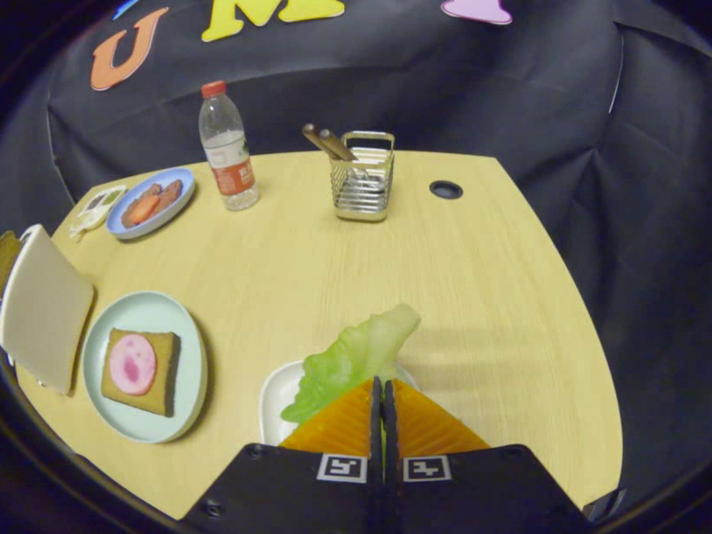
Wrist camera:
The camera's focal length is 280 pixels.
How far is the pale green plate at 190,360 from me, looking through this camera? Reply in plain English. Answer: About 9.3 in.
Say whether the surface at 302,89 is located less than 12 in from the camera that shot this. Answer yes or no. Answer: no
Could you figure out which of the wooden table at 486,290 and the surface at 532,101 is farther away? Reply in plain English. Answer: The surface at 532,101 is further.
